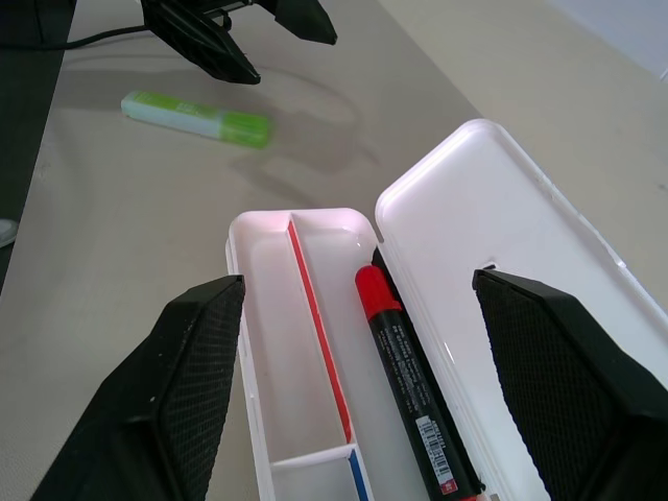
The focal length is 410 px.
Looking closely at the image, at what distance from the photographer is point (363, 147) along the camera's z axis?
344 mm

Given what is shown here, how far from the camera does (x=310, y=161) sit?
0.323 metres

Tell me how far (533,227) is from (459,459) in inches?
4.38

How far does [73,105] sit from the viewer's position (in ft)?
1.038

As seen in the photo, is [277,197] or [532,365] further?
[277,197]

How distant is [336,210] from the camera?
27.0cm

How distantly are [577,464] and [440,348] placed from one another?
0.152 m

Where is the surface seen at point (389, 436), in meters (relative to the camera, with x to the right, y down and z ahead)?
(0.029, 0.089, 0.196)

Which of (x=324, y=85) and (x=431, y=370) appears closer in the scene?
(x=431, y=370)

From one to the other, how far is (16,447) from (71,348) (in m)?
0.045

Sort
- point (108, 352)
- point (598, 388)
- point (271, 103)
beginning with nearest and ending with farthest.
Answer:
point (598, 388) < point (108, 352) < point (271, 103)

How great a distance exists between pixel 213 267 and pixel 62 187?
11.8cm

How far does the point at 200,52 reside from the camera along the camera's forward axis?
26.7 cm

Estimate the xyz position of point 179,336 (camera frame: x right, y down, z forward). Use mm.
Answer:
(-25, 14, 68)

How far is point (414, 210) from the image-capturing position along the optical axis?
0.814 feet

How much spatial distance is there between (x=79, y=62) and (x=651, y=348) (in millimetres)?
441

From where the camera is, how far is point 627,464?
0.058m

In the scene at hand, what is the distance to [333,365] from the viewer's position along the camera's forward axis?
202 millimetres

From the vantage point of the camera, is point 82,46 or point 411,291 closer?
point 411,291

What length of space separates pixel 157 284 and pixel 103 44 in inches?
10.98

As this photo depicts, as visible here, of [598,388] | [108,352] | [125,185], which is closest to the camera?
[598,388]

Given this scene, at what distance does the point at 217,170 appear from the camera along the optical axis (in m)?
0.300

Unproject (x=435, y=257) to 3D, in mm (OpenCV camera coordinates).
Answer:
(61, 4, 232)
